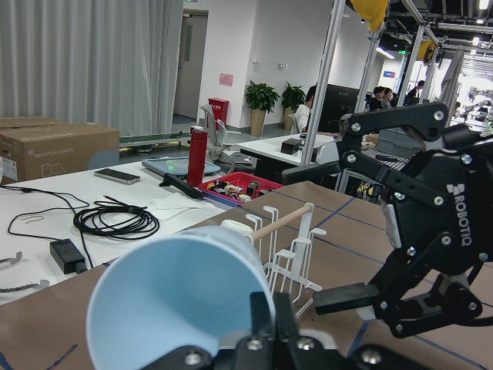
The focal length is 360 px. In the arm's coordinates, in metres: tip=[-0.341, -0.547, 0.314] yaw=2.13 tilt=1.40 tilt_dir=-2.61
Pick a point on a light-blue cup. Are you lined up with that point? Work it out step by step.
Light-blue cup: pixel (177, 292)
Where the gripper would land if it went straight down: below the picture
Error right in the picture ≈ -0.051 m
Error up in the picture ≈ 0.041 m
Picture right, in the arm's axes = (cos(yaw), sin(yaw)) = (cos(2.13), sin(2.13)) = (-0.531, 0.848)
Picture up, in the arm's axes = (-sin(yaw), cos(yaw)) = (-0.848, -0.531)
Move = error right × picture right + error up × picture up = -0.051 × (-0.531, 0.848) + 0.041 × (-0.848, -0.531) = (-0.008, -0.065) m
New position = tip + move = (-0.341, -0.547) + (-0.008, -0.065) = (-0.349, -0.612) m
Distance to move = √((-0.008)² + (-0.065)²) = 0.065 m
Lined up (within 0.02 m)? 0.065 ≥ 0.02, so no
